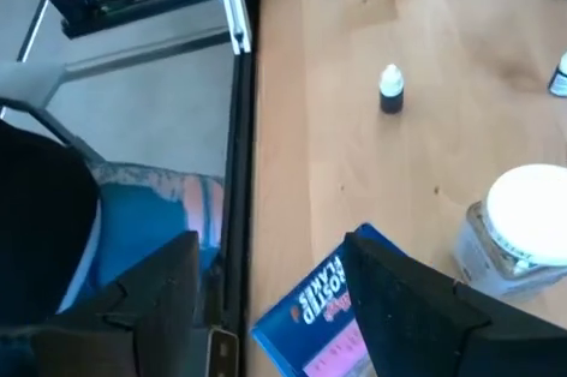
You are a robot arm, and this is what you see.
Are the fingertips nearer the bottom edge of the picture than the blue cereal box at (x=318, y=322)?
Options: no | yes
no
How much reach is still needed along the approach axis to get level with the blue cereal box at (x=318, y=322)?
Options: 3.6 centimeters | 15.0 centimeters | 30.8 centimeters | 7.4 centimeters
3.6 centimeters
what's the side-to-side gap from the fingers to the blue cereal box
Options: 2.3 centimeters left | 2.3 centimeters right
2.3 centimeters right
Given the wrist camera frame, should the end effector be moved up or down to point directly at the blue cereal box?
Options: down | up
down
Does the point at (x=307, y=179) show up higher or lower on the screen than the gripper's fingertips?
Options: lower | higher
higher
